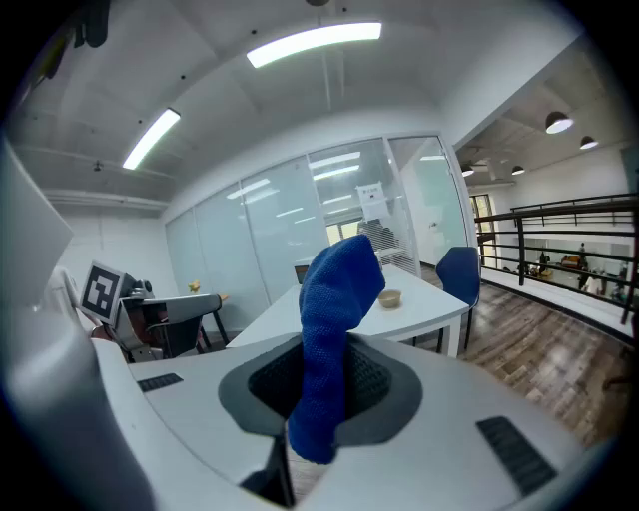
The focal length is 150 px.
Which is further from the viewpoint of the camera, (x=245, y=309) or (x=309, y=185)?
(x=245, y=309)

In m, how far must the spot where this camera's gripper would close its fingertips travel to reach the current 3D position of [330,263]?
0.053

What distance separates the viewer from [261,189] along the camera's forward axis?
6.475 feet

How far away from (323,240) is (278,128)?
1886 mm

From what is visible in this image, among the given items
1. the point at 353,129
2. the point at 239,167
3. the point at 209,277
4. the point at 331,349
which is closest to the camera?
the point at 331,349

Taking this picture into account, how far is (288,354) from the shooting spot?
72 mm

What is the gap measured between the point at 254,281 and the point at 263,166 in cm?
172.5

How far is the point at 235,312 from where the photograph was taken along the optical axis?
2257 mm

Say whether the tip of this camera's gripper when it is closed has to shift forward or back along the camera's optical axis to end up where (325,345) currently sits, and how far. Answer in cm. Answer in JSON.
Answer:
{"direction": "back", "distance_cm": 2.9}

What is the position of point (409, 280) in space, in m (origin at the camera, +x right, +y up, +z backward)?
(0.513, -0.138, -0.826)

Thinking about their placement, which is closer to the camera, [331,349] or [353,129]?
[331,349]

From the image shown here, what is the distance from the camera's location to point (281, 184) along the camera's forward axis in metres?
1.929

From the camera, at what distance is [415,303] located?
0.567 metres

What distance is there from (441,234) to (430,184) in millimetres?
772

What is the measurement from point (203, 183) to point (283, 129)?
5.398ft

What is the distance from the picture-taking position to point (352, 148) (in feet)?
5.763

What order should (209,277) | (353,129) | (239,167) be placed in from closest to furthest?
(353,129), (239,167), (209,277)

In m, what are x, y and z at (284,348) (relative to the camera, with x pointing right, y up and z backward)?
(-0.022, -0.050, -0.074)

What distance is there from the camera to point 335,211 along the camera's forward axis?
187.8cm

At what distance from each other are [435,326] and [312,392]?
22.29 inches

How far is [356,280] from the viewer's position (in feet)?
0.320

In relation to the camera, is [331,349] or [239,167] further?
[239,167]

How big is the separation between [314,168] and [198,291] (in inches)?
89.47

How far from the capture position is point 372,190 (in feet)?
5.845

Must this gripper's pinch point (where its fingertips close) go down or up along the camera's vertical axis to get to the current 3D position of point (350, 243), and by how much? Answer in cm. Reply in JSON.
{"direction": "up", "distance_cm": 6.3}

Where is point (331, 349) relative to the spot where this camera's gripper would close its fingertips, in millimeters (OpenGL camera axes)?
(12, 1, 29)

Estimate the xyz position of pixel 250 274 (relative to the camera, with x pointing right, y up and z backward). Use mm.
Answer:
(-1109, -259, -2138)
